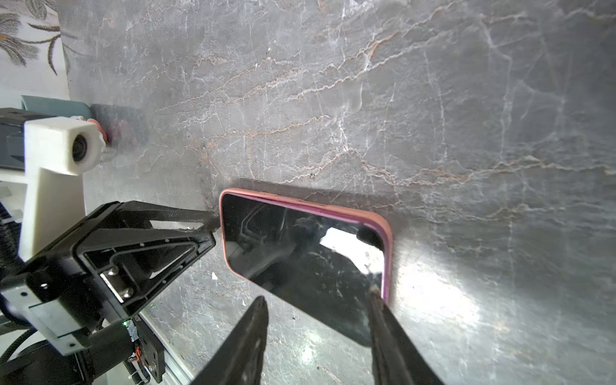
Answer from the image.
how far to strafe and how far to raise or lower to aim at the salmon-pink phone case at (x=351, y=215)
Use a full sentence.
Answer:
The in-plane displacement between the gripper axis and the salmon-pink phone case amounts to 2.2 cm right and 1.5 cm up.
What forward advance puts the fingertips level with the salmon-pink phone case? Use a full sentence.
Answer:
Looking down the gripper's axis, the fingertips are behind the salmon-pink phone case by 4.4 cm.
